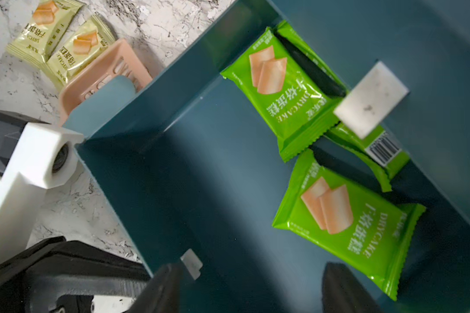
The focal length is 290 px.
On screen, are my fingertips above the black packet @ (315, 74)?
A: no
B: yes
A
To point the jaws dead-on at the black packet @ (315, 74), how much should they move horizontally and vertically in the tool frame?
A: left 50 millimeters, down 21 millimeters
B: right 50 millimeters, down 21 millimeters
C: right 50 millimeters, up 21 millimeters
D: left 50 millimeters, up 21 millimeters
C
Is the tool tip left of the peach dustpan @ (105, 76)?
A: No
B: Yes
A
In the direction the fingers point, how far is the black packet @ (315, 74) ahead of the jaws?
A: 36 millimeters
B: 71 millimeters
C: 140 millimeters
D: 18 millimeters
C
